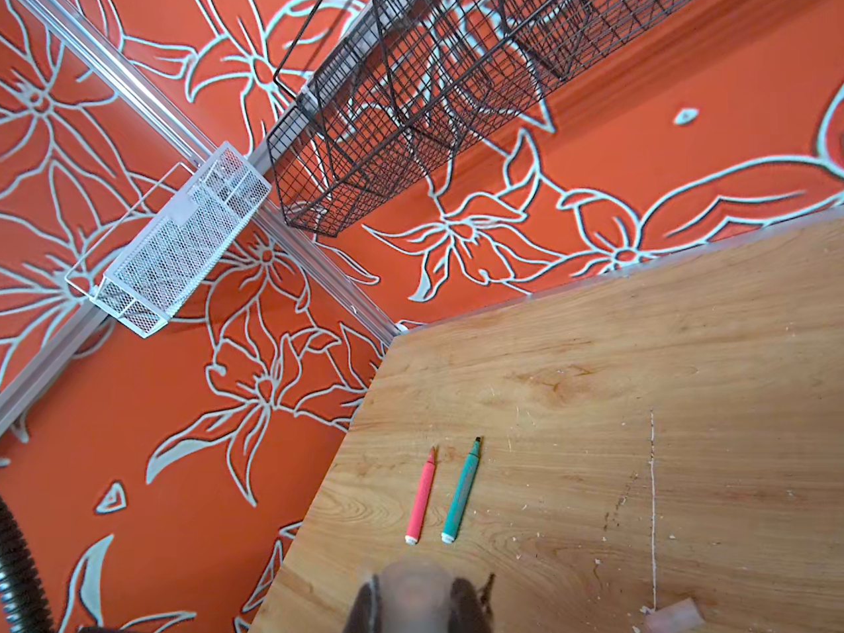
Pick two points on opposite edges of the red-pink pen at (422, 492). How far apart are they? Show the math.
Physical span: about 12.1 cm
Edge pixels: (410, 544), (434, 447)
Span in the image = sqrt((434 - 410)^2 + (544 - 447)^2) = 100 px
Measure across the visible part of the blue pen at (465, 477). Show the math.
Physical span: about 12.2 cm
Edge pixels: (447, 542), (478, 437)
Span in the image = sqrt((478 - 447)^2 + (542 - 437)^2) = 109 px
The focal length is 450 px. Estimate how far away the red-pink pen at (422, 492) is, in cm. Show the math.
Depth = focal length * physical span / span in the image = 450 * 12.1 / 100 = 54.5 cm
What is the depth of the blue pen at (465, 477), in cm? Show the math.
Depth = focal length * physical span / span in the image = 450 * 12.2 / 109 = 50.4 cm
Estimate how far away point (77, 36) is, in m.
0.659
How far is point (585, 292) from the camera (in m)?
0.593
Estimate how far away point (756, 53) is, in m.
0.378
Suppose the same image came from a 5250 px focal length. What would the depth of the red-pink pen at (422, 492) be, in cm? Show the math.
Depth = focal length * physical span / span in the image = 5250 * 12.1 / 100 = 635.2 cm
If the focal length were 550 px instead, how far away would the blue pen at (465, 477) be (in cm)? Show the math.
Depth = focal length * physical span / span in the image = 550 * 12.2 / 109 = 61.6 cm
